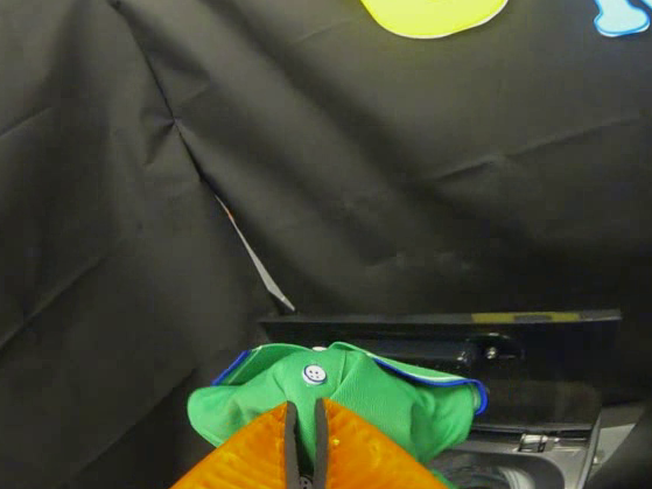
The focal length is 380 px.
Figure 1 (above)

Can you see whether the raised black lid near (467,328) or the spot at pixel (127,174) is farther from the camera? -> spot at pixel (127,174)
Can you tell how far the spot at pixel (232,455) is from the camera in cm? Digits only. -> 10.1
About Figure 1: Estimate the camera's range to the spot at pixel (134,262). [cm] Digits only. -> 72.2
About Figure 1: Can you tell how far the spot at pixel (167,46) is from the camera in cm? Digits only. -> 68.8
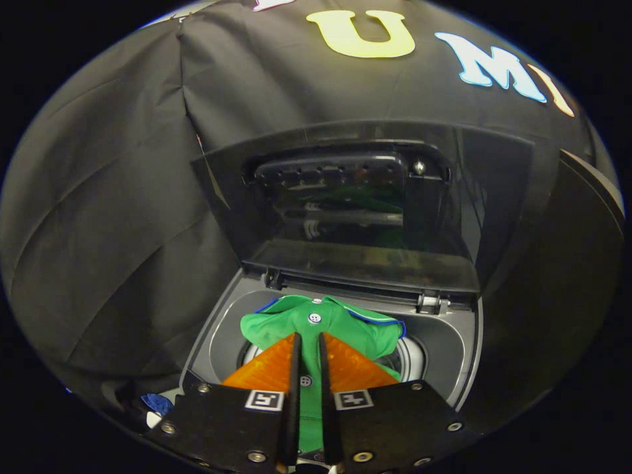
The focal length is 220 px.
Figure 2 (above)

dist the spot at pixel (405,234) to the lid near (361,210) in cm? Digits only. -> 5.5
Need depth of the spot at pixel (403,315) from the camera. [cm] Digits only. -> 22.6
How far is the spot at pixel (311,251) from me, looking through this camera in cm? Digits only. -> 27.0
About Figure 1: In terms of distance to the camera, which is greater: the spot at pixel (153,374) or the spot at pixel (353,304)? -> spot at pixel (353,304)
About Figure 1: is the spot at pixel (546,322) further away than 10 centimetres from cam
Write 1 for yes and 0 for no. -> 1
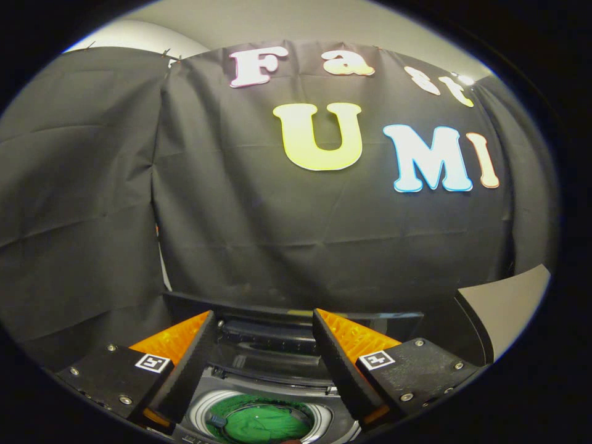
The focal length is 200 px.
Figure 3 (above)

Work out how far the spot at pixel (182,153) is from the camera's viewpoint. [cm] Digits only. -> 59.4
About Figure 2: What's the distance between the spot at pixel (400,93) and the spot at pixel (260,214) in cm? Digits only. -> 57.9
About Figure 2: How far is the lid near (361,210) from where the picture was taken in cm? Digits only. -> 20.6
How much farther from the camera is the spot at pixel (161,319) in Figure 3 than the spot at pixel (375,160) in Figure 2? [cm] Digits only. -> 36.1
